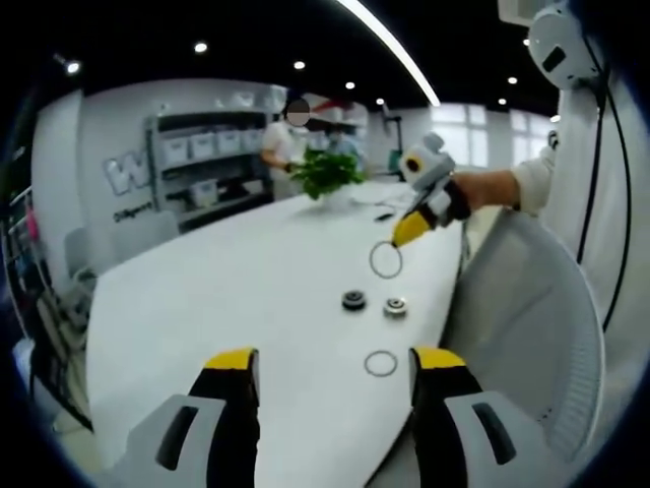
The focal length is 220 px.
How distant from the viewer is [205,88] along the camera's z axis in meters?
1.969

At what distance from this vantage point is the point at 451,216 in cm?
29.1

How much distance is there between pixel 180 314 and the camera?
366mm

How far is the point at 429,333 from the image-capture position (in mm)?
293

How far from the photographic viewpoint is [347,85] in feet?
11.202

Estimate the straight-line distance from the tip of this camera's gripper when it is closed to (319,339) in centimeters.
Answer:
21.1

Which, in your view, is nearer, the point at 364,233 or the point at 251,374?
the point at 251,374

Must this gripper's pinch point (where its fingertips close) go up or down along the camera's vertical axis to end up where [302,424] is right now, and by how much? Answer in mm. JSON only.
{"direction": "down", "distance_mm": 137}

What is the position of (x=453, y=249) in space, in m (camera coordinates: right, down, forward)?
(0.355, 0.002, 0.550)

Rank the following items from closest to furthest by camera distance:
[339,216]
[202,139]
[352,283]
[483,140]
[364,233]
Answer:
[352,283] → [364,233] → [339,216] → [202,139] → [483,140]

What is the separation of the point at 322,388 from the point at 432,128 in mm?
5633

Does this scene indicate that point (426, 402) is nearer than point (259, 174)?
Yes

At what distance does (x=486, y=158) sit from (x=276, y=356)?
5462 millimetres

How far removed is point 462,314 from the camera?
333 mm

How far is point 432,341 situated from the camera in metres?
0.278

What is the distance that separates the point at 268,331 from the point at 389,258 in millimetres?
348

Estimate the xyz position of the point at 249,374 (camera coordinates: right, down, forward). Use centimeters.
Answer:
(-3.5, 5.5, 7.8)

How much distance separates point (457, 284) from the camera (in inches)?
16.55

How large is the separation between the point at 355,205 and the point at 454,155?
4.534 m

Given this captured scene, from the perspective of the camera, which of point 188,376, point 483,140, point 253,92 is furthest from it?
point 483,140

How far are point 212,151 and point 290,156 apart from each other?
0.961m

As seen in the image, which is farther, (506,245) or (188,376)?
(506,245)

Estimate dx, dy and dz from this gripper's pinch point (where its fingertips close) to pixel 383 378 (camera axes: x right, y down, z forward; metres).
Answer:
(0.064, 0.106, 0.118)

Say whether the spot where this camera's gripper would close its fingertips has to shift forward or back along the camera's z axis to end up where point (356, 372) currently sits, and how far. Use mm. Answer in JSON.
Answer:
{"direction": "forward", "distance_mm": 132}

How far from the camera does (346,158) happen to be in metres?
0.964

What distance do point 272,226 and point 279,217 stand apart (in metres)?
0.151

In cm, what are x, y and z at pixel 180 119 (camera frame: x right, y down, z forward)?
(-161.3, -139.3, 159.0)
